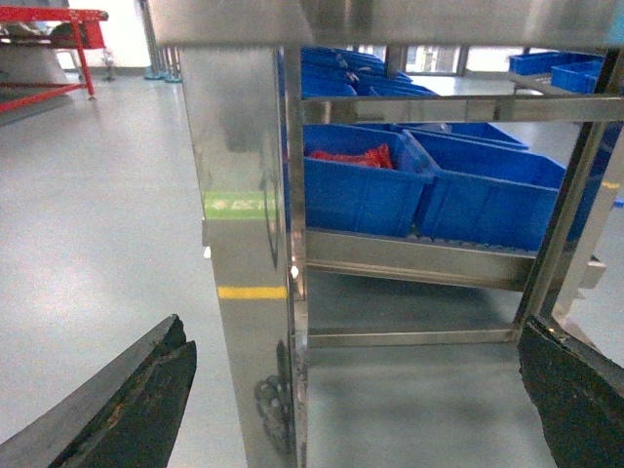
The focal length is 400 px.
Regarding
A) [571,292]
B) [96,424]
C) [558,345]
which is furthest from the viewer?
[571,292]

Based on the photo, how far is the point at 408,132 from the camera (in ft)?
3.743

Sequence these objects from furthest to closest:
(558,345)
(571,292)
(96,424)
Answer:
1. (571,292)
2. (558,345)
3. (96,424)

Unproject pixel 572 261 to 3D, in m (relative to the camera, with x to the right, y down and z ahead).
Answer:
(0.522, 0.042, 0.799)

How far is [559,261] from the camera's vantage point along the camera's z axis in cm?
83.6

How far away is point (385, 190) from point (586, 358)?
2.718ft

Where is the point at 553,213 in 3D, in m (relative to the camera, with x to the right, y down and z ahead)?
(0.512, -0.062, 0.849)

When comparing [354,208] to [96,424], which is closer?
[96,424]

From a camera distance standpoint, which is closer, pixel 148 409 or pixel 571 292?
pixel 148 409

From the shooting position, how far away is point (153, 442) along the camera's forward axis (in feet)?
0.264

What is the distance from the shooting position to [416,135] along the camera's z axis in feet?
3.822

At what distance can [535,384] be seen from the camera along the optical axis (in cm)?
9.4

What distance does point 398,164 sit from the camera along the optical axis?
3.626ft

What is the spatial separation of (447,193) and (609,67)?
14.49 inches

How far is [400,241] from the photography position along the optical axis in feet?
2.957

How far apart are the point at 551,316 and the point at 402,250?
361mm

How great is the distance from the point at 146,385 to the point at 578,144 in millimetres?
913

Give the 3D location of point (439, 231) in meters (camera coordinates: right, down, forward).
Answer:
(0.296, -0.024, 0.965)

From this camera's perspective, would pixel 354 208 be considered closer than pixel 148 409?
No

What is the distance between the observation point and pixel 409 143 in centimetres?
107.0

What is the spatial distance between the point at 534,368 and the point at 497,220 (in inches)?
37.37

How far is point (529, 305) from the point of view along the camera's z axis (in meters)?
0.945

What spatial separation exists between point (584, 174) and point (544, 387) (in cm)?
83.3
